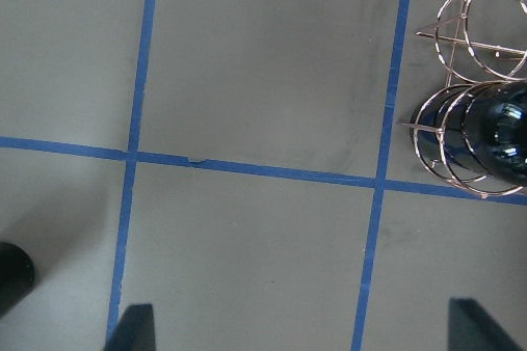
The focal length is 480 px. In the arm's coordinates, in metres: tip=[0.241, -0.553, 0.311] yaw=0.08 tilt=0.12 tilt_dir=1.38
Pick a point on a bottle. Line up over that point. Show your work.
Bottle: pixel (522, 133)
Spot straight below the gripper: (266, 193)
Offset right in the picture ~ 0.157 m
Offset up in the picture ~ 0.055 m
Picture right, in the arm's axes = (cos(yaw), sin(yaw)) = (cos(0.08), sin(0.08)) = (0.997, 0.080)
Picture up, in the arm's axes = (-sin(yaw), cos(yaw)) = (-0.080, 0.997)
Move = offset right * picture right + offset up * picture up = 0.157 * (0.997, 0.080) + 0.055 * (-0.080, 0.997) = (0.152, 0.067) m
New position = tip + move = (0.241, -0.553) + (0.152, 0.067) = (0.393, -0.486) m
Distance to move = sqrt(0.152**2 + 0.067**2) = 0.166 m
Lined up already (within 0.02 m)? 0.166 >= 0.02, so no
